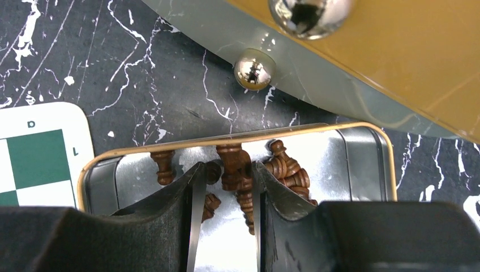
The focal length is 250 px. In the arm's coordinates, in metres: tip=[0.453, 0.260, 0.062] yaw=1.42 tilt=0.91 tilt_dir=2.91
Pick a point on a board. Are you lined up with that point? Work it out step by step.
Board: at (45, 139)
Where the gripper would land if it went straight down: (226, 166)
Error right in the image ≈ -0.128 m
Error up in the image ≈ 0.019 m
Image right, in the arm's axes = (cos(yaw), sin(yaw)) = (cos(1.42), sin(1.42)) = (0.150, 0.989)
Image up, in the arm's axes = (-sin(yaw), cos(yaw)) = (-0.989, 0.150)
Move = error right × image right + error up × image up = -0.128 × (0.150, 0.989) + 0.019 × (-0.989, 0.150) = (-0.038, -0.124) m
Target = tip + move = (0.453, 0.260) + (-0.038, -0.124) = (0.415, 0.136) m
Length of the move = √((-0.038)² + (-0.124)²) = 0.130 m
Lined up (within 0.02 m)? 0.130 ≥ 0.02, so no
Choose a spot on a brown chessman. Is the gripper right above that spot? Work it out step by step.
Brown chessman: at (212, 201)
Where the gripper would land if it went straight down: (226, 166)
Error right in the image ≈ -0.009 m
Error up in the image ≈ -0.027 m
Image right, in the arm's axes = (cos(yaw), sin(yaw)) = (cos(1.42), sin(1.42)) = (0.150, 0.989)
Image up, in the arm's axes = (-sin(yaw), cos(yaw)) = (-0.989, 0.150)
Move = error right × image right + error up × image up = -0.009 × (0.150, 0.989) + (-0.027) × (-0.989, 0.150) = (0.025, -0.013) m
Target = tip + move = (0.453, 0.260) + (0.025, -0.013) = (0.478, 0.247) m
Length of the move = √(0.025² + (-0.013)²) = 0.028 m
Lined up (within 0.02 m)? 0.028 ≥ 0.02, so no
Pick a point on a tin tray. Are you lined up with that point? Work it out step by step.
Tin tray: at (342, 152)
Where the gripper would land if it went straight down: (226, 166)
Error right in the image ≈ 0.097 m
Error up in the image ≈ 0.007 m
Image right, in the arm's axes = (cos(yaw), sin(yaw)) = (cos(1.42), sin(1.42)) = (0.150, 0.989)
Image up, in the arm's axes = (-sin(yaw), cos(yaw)) = (-0.989, 0.150)
Move = error right × image right + error up × image up = 0.097 × (0.150, 0.989) + 0.007 × (-0.989, 0.150) = (0.008, 0.097) m
Target = tip + move = (0.453, 0.260) + (0.008, 0.097) = (0.461, 0.357) m
Length of the move = √(0.008² + 0.097²) = 0.097 m
Lined up (within 0.02 m)? 0.097 ≥ 0.02, so no
